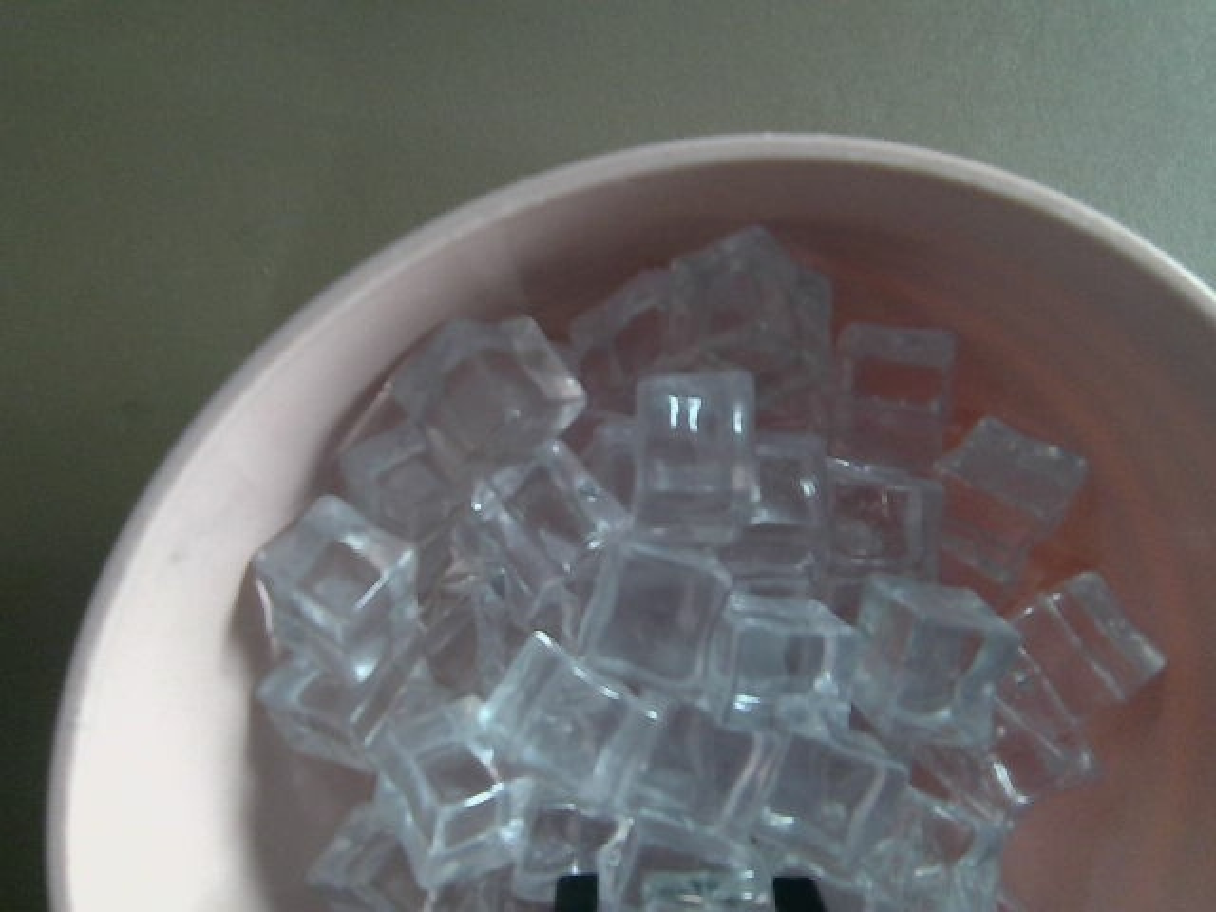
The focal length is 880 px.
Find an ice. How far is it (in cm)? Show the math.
Location: (939, 650)
Edges: (923, 741), (945, 588)
Span in the image = √((945 − 923)² + (741 − 588)²) = 155 px
Real span ≈ 2.8 cm
Distance from the camera = focal length × real span ÷ span in the image = 880 × 2.8 ÷ 155 = 15.9 cm
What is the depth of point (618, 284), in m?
0.158
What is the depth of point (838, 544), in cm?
17.0
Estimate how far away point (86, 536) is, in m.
0.210
